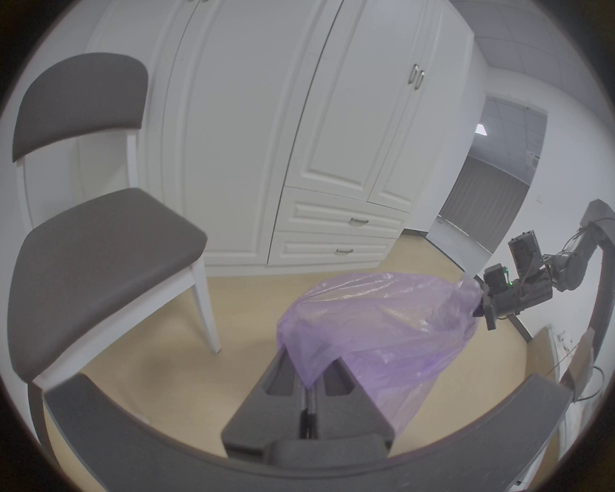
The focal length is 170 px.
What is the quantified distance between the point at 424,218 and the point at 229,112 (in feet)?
7.972

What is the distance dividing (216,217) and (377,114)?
27.60 inches

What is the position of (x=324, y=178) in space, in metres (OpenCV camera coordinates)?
(0.065, -0.252, 0.588)

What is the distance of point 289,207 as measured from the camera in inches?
23.98

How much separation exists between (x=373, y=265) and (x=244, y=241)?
33.47 inches

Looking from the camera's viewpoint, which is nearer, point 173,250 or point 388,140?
point 173,250

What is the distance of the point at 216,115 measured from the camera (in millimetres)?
347

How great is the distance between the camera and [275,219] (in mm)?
626

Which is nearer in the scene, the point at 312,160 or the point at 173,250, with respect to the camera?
the point at 173,250

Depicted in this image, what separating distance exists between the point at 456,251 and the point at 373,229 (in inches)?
102.50

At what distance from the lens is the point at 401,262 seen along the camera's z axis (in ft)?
4.329

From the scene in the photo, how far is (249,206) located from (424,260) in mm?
1752

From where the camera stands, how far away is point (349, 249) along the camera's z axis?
885 mm

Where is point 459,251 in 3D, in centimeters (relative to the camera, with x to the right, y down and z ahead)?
(271.4, 8.1, 232.1)

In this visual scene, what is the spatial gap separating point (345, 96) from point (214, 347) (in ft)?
2.935

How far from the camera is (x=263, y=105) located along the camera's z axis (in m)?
0.376

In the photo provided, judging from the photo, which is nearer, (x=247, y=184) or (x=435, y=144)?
(x=247, y=184)

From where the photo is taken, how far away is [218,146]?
1.322 ft

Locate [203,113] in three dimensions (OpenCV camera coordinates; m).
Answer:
(-0.283, -0.365, 0.330)

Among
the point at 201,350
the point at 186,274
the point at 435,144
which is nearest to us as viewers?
the point at 186,274

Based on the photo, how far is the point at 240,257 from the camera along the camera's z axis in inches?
26.57

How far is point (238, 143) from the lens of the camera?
0.421 m

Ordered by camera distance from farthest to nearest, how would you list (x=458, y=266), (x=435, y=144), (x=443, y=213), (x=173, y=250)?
(x=443, y=213) → (x=458, y=266) → (x=435, y=144) → (x=173, y=250)
